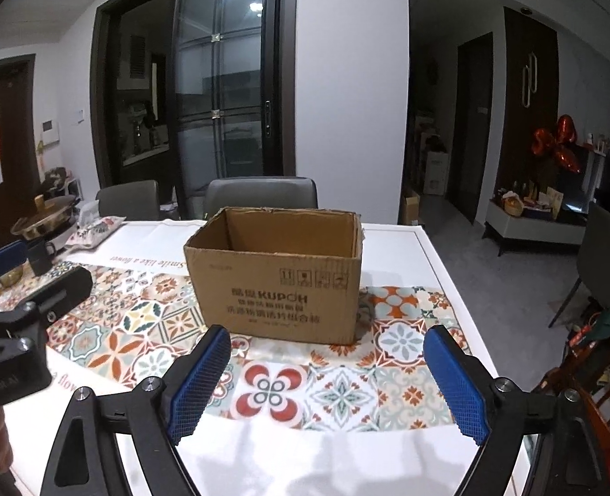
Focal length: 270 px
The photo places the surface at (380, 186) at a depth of 4.8 ft.
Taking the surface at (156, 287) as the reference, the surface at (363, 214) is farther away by 3.4 ft.
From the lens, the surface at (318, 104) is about 4.2 ft away.
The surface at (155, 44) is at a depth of 7.5 ft.
